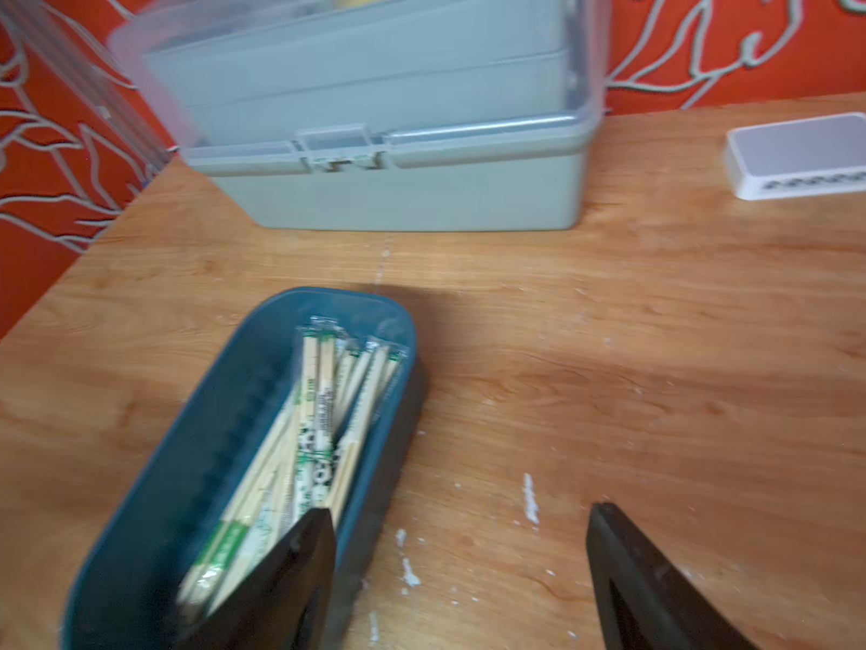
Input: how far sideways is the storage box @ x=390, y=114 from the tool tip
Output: 6.2 centimeters left.
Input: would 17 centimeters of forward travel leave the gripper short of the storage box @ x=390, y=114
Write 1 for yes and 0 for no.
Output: 1
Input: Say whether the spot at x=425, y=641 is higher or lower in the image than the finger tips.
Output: Lower.
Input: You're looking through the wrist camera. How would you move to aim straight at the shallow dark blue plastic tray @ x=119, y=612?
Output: 21.8 centimeters left and 17.2 centimeters down.
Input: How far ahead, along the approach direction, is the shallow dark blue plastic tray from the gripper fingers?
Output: Approximately 6.4 centimeters.
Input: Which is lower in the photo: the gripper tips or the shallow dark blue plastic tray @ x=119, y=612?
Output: The shallow dark blue plastic tray @ x=119, y=612.
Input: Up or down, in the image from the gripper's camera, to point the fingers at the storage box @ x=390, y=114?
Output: Up.
